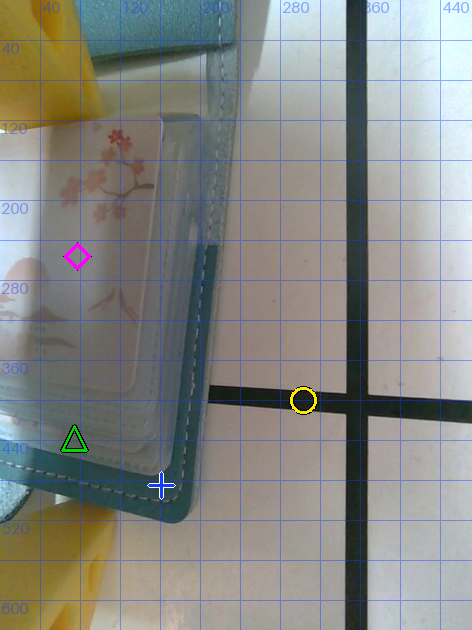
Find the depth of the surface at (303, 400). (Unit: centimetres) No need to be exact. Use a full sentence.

The surface at (303, 400) sits 8 centimeters from the camera.

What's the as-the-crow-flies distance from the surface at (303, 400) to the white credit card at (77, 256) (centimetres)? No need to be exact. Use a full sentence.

The vector from the surface at (303, 400) to the white credit card at (77, 256) has a length of 5 centimeters.

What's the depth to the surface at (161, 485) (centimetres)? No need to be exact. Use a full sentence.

In camera coordinates, the surface at (161, 485) has a depth of 8 centimeters.

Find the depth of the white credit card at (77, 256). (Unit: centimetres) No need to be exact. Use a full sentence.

The depth of the white credit card at (77, 256) is 8 centimeters.

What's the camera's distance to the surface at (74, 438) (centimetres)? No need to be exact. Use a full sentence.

In camera coordinates, the surface at (74, 438) has a depth of 8 centimeters.

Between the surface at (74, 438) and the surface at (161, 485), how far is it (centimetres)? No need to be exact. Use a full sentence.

The 3D distance between the surface at (161, 485) and the surface at (74, 438) comes to 2 centimeters.

